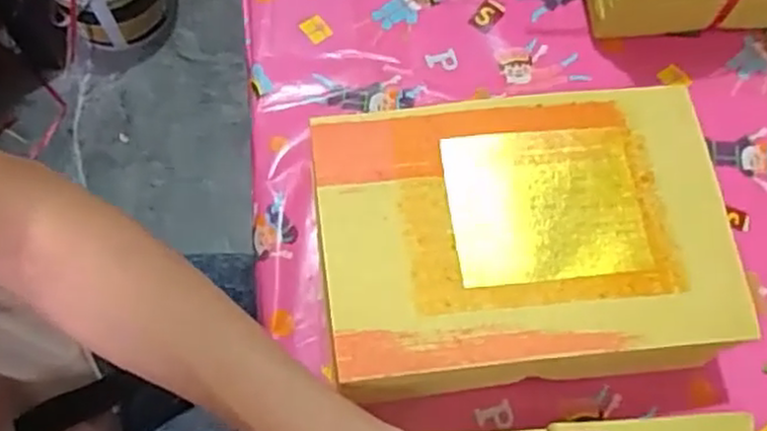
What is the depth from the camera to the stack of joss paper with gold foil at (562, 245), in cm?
43.4
